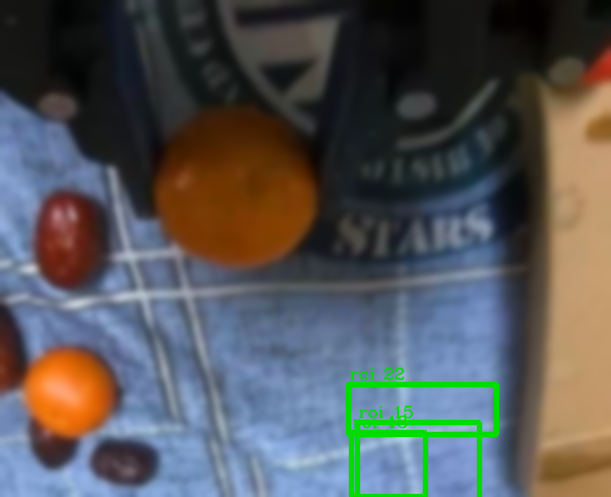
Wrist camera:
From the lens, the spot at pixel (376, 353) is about 0.18 meters away.
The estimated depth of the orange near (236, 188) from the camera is 0.10 meters.
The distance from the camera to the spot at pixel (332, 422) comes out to 0.18 meters.
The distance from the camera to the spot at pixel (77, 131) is 0.09 meters.
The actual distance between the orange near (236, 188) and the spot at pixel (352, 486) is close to 0.15 meters.
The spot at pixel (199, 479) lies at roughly 0.20 meters from the camera.
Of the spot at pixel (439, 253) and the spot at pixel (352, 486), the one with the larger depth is the spot at pixel (352, 486).
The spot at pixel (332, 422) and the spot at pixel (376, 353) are 0.03 meters apart.
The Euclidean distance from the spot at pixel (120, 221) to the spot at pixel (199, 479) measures 0.12 meters.
